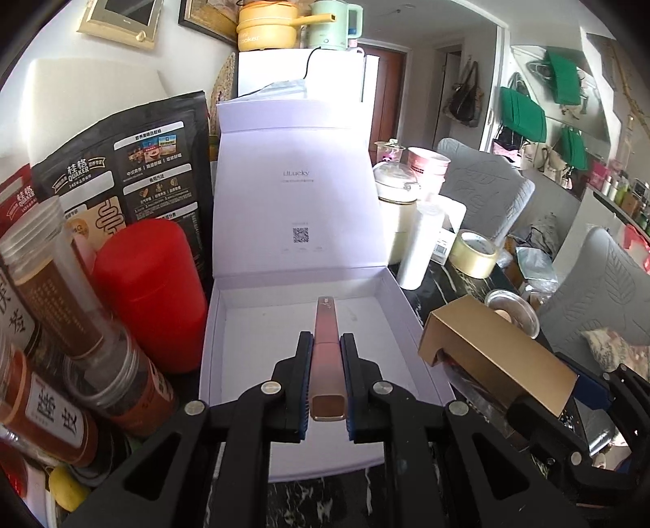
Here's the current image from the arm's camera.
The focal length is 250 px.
Q: Can you tell how far the open white box at (228, 321) is from the camera?
A: 29.9 cm
Q: Work out whether the slim pink-to-gold stick at (326, 325) or the red canister at (150, 288) is the more distant one.
A: the red canister
Q: what depth is the surface at (273, 414) at
A: 7.1 cm
Q: What's the distance to the black Quaker bag at (134, 171) from the camera position?
A: 19.7 cm
Q: Please compute the straight-line distance between the red canister at (150, 288) and the black Quaker bag at (134, 171).
A: 14.6 cm
Q: Ranking the surface at (168, 87) and the surface at (523, 315) by distance from the camera, which comes out farther?
A: the surface at (168, 87)
Q: Who is nearer to the camera, the surface at (432, 154) or the surface at (237, 299)?
A: the surface at (237, 299)
